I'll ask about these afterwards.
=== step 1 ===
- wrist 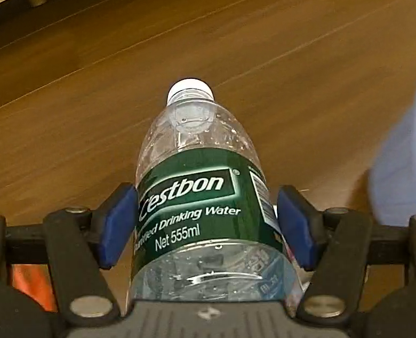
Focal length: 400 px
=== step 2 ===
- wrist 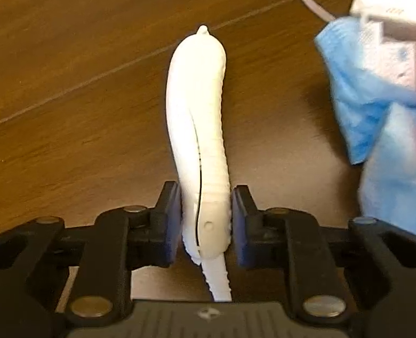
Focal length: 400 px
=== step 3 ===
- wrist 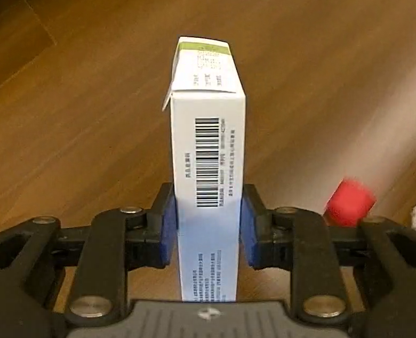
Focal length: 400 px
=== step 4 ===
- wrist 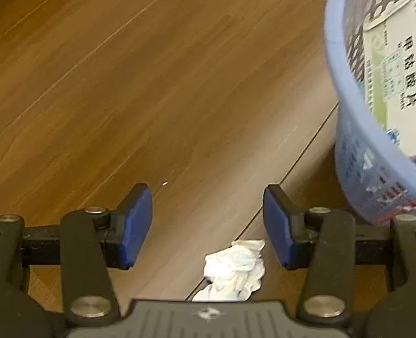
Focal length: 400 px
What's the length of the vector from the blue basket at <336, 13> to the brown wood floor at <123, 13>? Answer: It's about 35.2 centimetres.
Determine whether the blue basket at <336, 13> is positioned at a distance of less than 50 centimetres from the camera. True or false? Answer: True.
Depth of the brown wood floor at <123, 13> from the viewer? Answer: The depth is 50.2 centimetres.
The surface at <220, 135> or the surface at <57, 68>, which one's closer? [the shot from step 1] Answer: The surface at <220, 135>.
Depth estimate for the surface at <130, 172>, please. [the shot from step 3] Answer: The surface at <130, 172> sits about 37.2 centimetres away.
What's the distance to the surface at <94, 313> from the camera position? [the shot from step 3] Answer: The depth is 6.4 centimetres.
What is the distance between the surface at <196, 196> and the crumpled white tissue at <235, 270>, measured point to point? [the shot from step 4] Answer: They're about 8.6 centimetres apart.
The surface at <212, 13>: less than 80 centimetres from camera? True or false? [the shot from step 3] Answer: True.
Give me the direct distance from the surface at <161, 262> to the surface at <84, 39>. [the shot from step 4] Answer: Around 30.6 centimetres.
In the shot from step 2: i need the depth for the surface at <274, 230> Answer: The camera is 10.5 centimetres from the surface at <274, 230>.
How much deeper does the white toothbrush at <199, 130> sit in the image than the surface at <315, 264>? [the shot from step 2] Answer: Roughly 7.2 centimetres.
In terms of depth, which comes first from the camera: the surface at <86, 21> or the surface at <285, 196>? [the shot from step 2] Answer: The surface at <285, 196> is closer to the camera.
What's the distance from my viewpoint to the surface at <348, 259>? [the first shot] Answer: I'd say 8.0 centimetres.
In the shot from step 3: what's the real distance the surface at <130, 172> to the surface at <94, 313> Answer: Best guess: 31.3 centimetres.
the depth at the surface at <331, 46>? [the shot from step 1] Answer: That's 57.9 centimetres.
